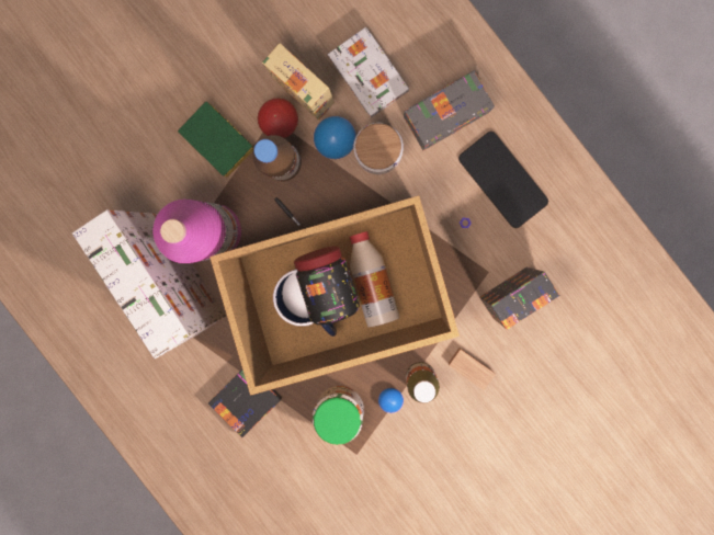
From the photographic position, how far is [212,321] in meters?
1.433

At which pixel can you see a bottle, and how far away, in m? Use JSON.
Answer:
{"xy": [276, 158], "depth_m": 1.344}

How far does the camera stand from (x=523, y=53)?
2.161 meters

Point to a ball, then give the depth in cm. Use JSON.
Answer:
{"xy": [335, 137], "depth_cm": 147.5}

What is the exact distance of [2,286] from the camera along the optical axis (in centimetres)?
156.5

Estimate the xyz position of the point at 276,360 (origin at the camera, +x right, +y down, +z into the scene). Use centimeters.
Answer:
(-12.9, 14.9, 155.4)

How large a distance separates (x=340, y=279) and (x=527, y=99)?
0.436m

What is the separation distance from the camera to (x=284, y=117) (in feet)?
4.870

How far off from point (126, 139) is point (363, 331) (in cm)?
49.2

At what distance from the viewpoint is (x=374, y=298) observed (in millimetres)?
1492

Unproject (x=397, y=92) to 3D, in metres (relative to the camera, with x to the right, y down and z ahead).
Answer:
(0.063, -0.272, 1.505)

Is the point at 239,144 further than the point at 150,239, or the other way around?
the point at 239,144

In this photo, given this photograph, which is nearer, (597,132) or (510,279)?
(510,279)

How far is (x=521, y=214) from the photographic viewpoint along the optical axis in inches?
60.22

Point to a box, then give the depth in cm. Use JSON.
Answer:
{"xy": [448, 110], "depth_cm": 145.6}

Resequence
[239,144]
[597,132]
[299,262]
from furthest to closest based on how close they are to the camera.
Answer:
[597,132] → [239,144] → [299,262]

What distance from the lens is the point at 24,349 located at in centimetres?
221.7

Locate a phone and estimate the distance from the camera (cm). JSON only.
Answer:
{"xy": [503, 180], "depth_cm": 152.8}

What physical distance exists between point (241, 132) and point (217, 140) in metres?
0.055

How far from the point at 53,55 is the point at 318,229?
0.571 metres

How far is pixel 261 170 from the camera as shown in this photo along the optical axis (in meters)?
1.399
